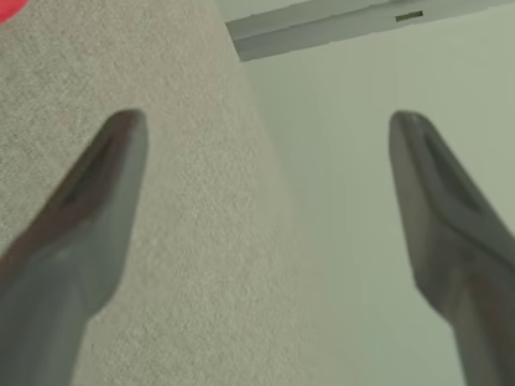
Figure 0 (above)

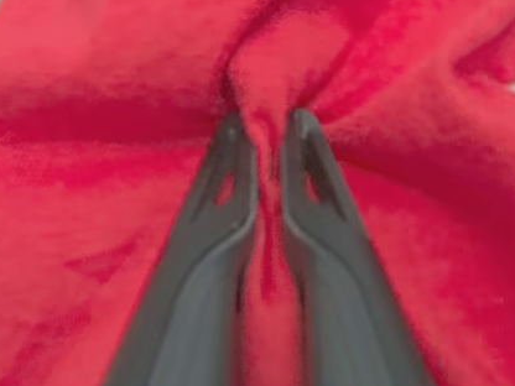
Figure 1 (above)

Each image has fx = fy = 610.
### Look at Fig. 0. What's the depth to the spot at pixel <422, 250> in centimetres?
Looking through the camera, the spot at pixel <422, 250> is about 8.8 cm away.

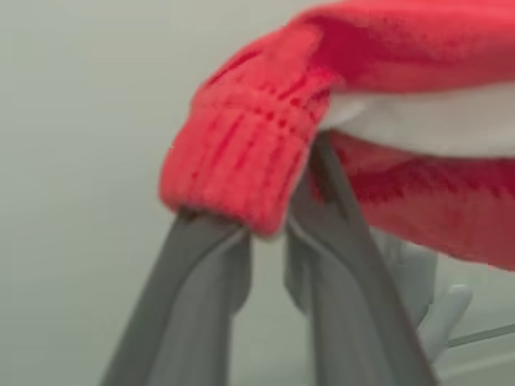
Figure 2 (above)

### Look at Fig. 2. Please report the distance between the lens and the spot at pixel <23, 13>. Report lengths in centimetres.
The spot at pixel <23, 13> sits 35.3 cm from the camera.

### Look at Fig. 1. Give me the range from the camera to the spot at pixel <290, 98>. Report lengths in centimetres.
The distance between the lens and the spot at pixel <290, 98> is 9.8 cm.

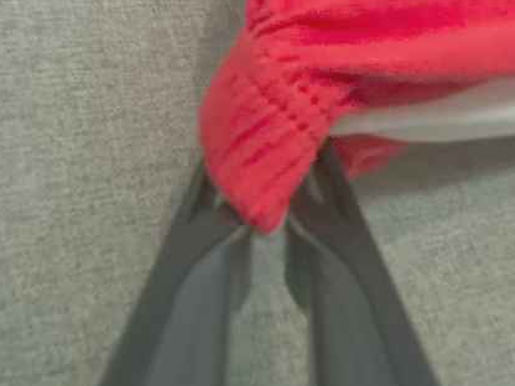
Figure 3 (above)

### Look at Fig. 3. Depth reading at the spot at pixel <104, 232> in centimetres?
From the lens, the spot at pixel <104, 232> is about 11.6 cm away.

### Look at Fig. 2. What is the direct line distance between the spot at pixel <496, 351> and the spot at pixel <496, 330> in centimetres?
The spot at pixel <496, 351> and the spot at pixel <496, 330> sit about 5.6 cm from each other.

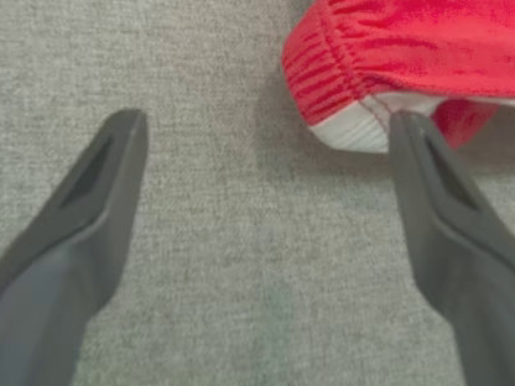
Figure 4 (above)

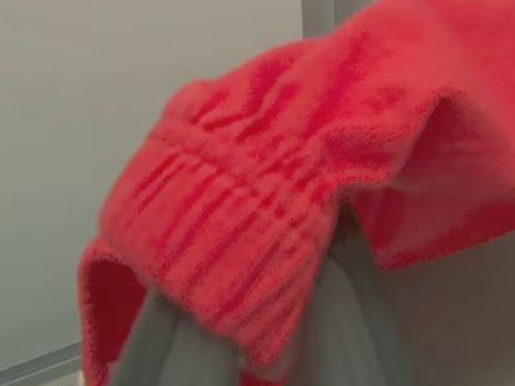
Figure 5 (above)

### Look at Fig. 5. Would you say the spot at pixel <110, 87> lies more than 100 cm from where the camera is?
no

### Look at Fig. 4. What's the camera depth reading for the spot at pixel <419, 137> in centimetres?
Along the camera's viewing axis, the spot at pixel <419, 137> is 9.6 cm out.

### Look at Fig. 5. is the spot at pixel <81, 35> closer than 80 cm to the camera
yes

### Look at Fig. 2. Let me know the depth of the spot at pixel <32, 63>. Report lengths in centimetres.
The spot at pixel <32, 63> is at a depth of 37.3 cm.

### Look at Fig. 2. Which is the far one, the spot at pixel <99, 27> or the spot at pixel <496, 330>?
Depth comparison of the spot at pixel <99, 27> and the spot at pixel <496, 330>: the farther is the spot at pixel <496, 330>.

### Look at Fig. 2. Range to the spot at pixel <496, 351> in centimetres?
The estimated depth of the spot at pixel <496, 351> from the camera is 60.7 cm.

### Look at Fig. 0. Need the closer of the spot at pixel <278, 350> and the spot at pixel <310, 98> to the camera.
For the spot at pixel <278, 350> versus the spot at pixel <310, 98>, closer to the camera is the spot at pixel <278, 350>.

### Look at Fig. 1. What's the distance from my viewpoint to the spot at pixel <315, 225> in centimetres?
Relative to the camera, the spot at pixel <315, 225> sits at a depth of 8.1 cm.

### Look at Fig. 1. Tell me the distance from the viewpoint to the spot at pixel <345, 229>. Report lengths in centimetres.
The distance between the lens and the spot at pixel <345, 229> is 8.0 cm.

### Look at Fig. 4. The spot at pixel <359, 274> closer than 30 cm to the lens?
yes

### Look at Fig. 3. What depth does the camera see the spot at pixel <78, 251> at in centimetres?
The estimated depth of the spot at pixel <78, 251> from the camera is 11.3 cm.

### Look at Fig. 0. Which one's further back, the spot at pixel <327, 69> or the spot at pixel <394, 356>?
Ranking the spot at pixel <327, 69> and the spot at pixel <394, 356> by depth, the farther comes out as the spot at pixel <394, 356>.

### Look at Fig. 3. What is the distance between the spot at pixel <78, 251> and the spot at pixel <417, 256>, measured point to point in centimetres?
Going straight from the spot at pixel <78, 251> to the spot at pixel <417, 256> covers 7.2 cm.

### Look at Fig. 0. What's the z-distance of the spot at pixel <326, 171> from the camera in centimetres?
The spot at pixel <326, 171> is at a depth of 95.0 cm.

